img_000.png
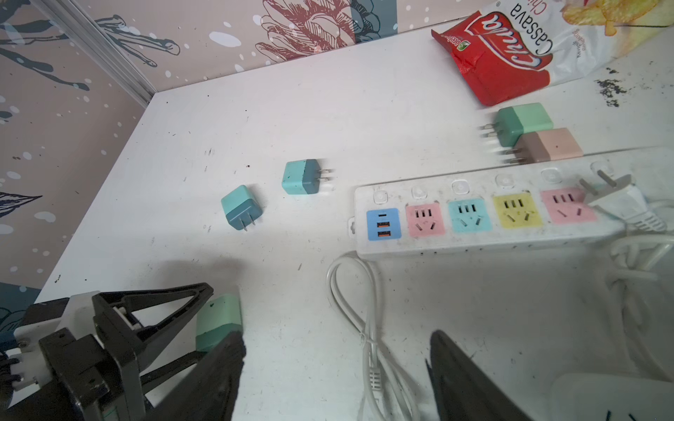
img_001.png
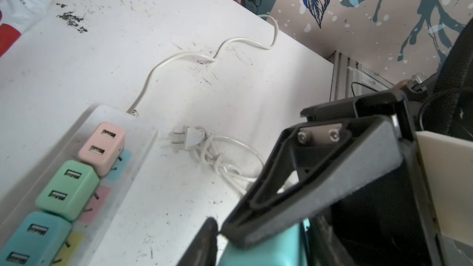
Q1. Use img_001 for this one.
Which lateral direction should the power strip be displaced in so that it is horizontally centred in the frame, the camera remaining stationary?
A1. right

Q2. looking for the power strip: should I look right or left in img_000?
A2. right

